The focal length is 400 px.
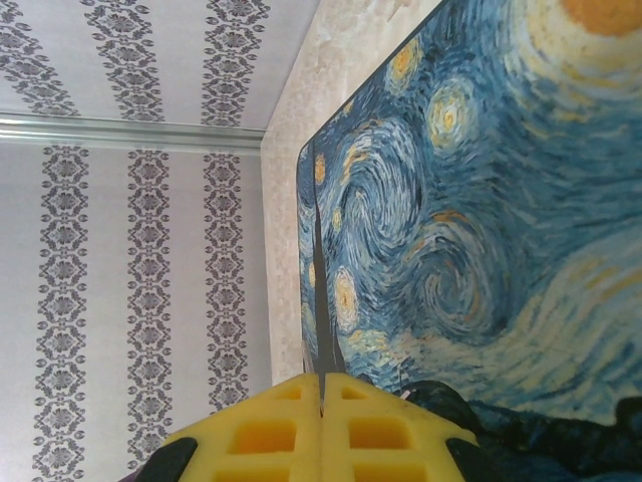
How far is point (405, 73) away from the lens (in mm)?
103

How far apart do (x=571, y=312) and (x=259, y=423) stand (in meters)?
0.056

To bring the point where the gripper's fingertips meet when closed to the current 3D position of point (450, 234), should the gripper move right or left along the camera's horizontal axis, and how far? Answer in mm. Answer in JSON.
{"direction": "right", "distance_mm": 28}

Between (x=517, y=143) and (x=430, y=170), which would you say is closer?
(x=517, y=143)

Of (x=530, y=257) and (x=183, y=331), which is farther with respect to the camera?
(x=183, y=331)

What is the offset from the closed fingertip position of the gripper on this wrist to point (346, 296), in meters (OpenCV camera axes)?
(0.008, -0.017, 0.044)

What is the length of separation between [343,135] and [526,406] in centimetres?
10.1

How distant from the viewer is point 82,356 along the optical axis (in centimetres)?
65.4

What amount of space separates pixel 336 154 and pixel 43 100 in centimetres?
68.1

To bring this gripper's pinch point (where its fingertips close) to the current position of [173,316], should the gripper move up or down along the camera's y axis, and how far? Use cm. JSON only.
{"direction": "down", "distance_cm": 9.3}

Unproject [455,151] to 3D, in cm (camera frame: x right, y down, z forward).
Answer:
(2.9, -2.0, 8.5)

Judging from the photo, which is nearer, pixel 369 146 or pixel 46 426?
pixel 369 146

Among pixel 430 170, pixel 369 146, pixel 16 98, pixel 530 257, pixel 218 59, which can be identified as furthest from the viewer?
pixel 16 98

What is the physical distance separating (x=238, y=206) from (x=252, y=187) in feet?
0.158

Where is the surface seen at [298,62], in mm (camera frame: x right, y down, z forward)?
(-27, -219, 472)

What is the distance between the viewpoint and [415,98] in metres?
0.099

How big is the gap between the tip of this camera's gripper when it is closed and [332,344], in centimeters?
5.6

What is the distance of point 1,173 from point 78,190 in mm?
117

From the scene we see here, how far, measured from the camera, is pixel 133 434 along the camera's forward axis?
660 millimetres

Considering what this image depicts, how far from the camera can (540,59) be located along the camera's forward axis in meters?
0.066

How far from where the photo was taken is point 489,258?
0.077 metres

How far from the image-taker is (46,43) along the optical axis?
1.618 ft

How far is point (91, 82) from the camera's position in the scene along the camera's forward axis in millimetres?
581

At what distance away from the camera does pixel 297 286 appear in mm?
498

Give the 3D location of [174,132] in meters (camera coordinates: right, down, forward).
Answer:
(-0.274, -0.211, 0.732)

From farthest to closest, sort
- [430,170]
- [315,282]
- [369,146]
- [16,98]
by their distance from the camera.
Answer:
[16,98], [315,282], [369,146], [430,170]
